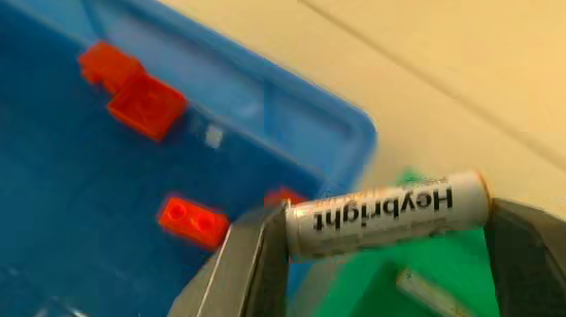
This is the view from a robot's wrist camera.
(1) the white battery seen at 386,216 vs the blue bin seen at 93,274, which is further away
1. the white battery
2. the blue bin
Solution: 2
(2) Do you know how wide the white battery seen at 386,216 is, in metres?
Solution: 0.013 metres
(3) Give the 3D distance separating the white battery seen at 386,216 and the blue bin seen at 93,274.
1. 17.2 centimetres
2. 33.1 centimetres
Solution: 1
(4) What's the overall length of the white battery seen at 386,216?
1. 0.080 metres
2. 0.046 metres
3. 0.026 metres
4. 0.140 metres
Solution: 2
